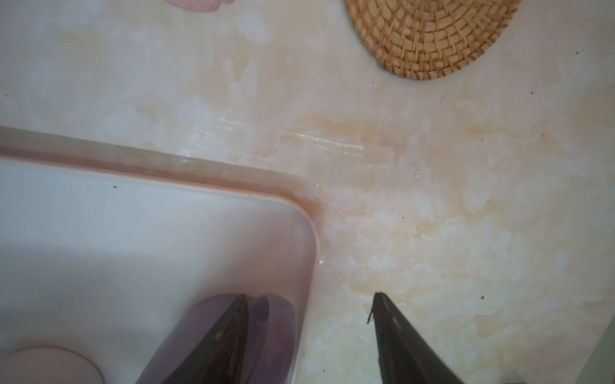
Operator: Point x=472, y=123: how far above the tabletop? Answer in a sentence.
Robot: Point x=472, y=123 is 0 mm above the tabletop.
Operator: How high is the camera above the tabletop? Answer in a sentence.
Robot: The lens's height over the tabletop is 136 mm.
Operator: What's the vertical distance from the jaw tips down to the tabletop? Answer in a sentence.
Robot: To bring its tips level with the tabletop, the hand must descend 58 mm.
